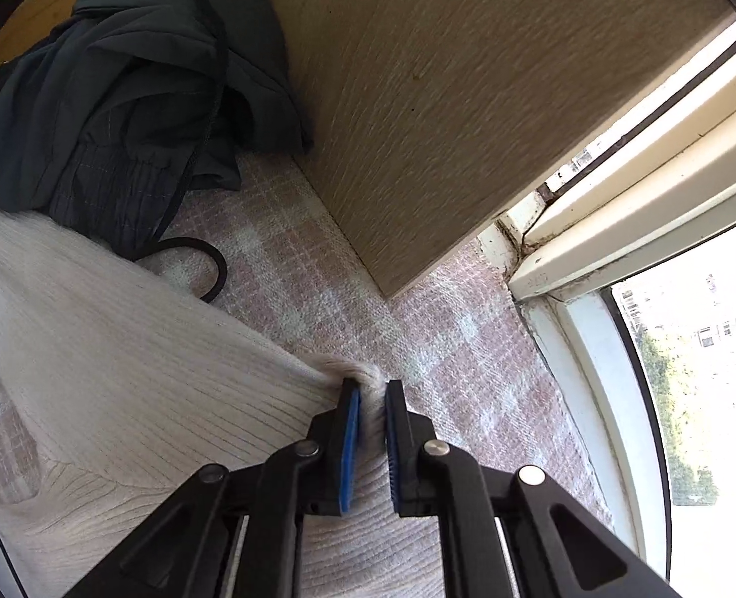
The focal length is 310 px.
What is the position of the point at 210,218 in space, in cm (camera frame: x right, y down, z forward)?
(-9.3, -4.8, 16.3)

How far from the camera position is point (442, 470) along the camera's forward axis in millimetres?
66

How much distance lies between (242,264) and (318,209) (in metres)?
0.057

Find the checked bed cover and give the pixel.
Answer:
(443, 335)

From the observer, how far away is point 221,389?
10.9 cm

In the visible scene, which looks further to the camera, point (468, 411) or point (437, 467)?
point (468, 411)

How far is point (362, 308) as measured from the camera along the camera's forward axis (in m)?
0.172

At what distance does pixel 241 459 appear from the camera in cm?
10.2

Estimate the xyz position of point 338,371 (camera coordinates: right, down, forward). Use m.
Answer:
(-0.012, 0.028, 0.120)

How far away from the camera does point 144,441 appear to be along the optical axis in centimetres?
9.2

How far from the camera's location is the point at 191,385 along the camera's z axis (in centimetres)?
10.7

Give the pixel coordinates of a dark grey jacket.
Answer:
(134, 97)

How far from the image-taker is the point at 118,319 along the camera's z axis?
0.105 meters

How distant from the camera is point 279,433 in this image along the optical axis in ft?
0.355

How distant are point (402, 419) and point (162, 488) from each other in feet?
0.327

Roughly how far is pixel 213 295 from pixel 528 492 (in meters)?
0.159

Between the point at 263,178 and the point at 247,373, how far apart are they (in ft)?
0.415

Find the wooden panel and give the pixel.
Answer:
[448, 97]

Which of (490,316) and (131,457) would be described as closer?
(131,457)

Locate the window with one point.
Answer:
(701, 375)

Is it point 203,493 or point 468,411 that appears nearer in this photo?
point 203,493
